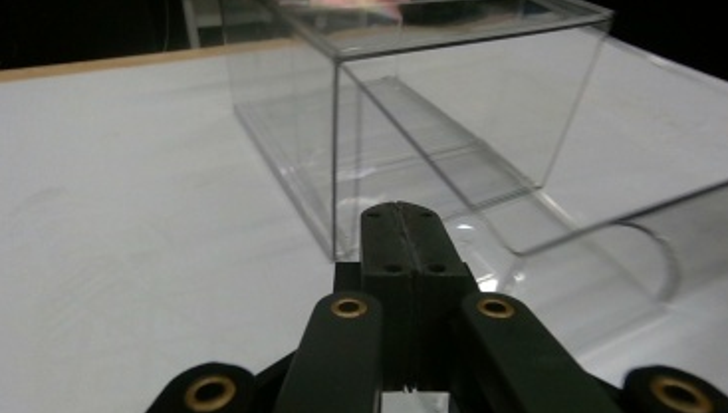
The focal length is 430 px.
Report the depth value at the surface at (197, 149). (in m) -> 0.306 m
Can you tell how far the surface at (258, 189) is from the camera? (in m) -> 0.275 m
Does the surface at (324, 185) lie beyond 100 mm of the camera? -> yes
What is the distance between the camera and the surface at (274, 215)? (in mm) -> 257 mm
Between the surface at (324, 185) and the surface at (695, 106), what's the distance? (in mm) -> 395 mm
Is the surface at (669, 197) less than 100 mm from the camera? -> no
